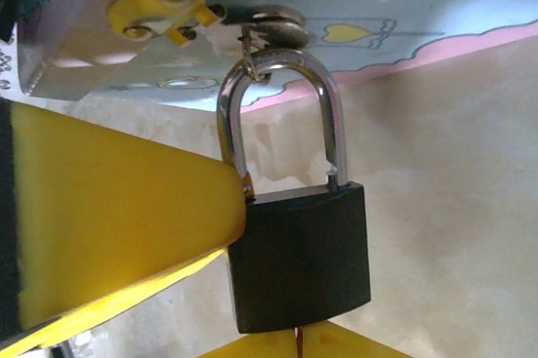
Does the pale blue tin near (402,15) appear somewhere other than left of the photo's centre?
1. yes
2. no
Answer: 1
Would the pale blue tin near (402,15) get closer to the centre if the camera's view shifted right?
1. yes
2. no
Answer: 1
